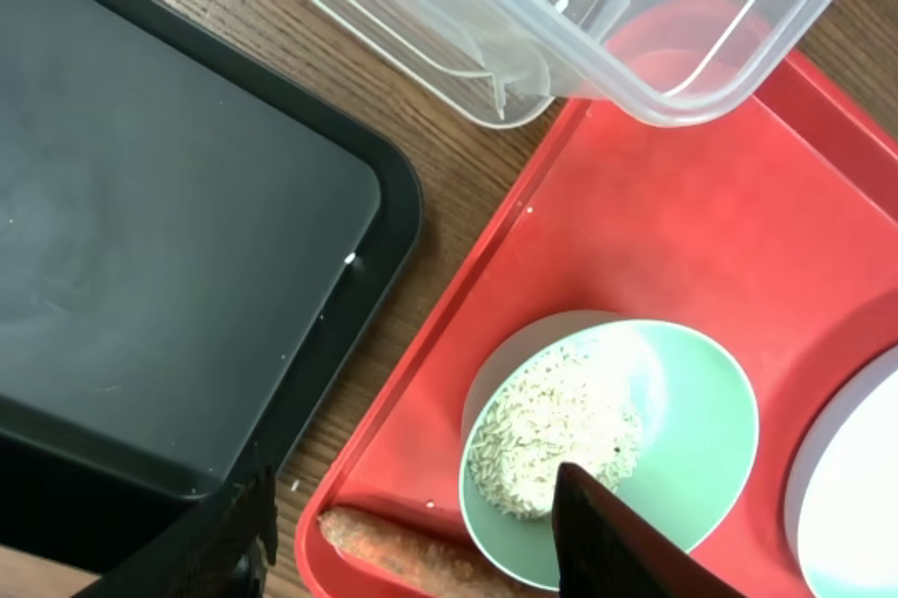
The gripper's remaining advance to be level with the black tray at (42, 482) is 9.5 cm.
The side-to-side move that centers the gripper on the black tray at (42, 482) is 15.6 cm to the left.
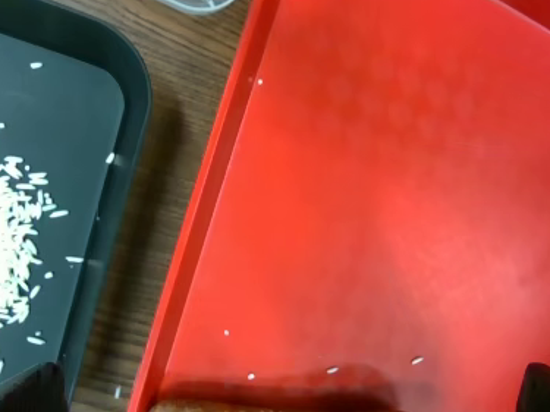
The gripper's remaining advance to be level with the black tray at (71, 107) is 12.4 cm.
The side-to-side move that centers the gripper on the black tray at (71, 107) is 9.2 cm to the left.
